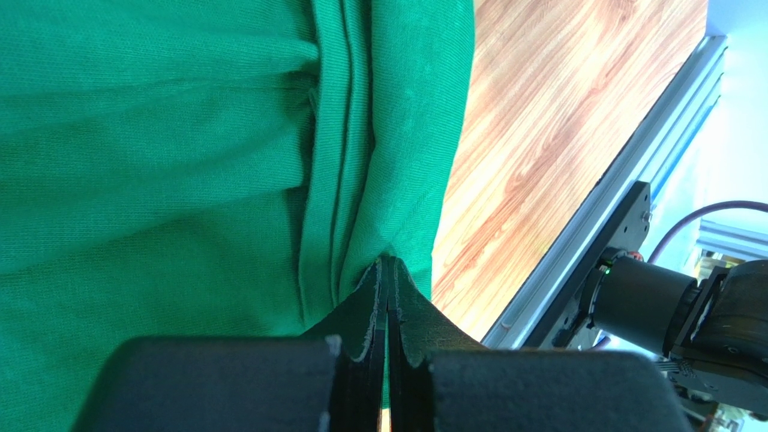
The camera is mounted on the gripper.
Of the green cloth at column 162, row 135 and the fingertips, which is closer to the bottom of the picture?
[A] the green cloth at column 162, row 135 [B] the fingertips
B
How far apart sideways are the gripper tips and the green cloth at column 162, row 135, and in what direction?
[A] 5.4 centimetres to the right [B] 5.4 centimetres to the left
B
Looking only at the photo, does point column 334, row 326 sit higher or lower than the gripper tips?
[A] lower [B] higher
A
